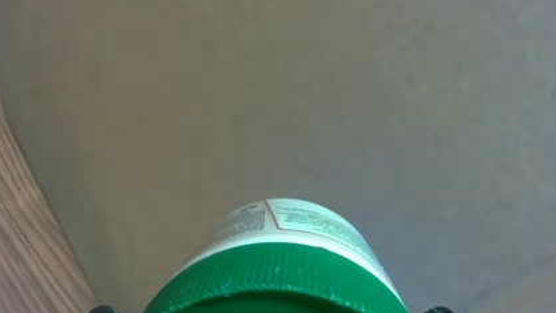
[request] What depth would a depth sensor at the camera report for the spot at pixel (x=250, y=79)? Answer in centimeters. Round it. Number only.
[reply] 29
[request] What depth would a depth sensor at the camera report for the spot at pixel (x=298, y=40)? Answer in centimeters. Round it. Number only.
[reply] 27
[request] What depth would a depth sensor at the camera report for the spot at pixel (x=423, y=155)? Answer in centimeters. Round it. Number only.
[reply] 23
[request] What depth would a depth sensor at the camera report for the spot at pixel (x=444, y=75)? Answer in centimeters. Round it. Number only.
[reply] 23
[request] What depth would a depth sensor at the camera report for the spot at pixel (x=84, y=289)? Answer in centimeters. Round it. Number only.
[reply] 32
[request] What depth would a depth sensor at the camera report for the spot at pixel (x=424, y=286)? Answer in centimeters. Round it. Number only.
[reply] 22
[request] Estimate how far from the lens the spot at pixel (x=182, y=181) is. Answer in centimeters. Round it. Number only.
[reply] 31
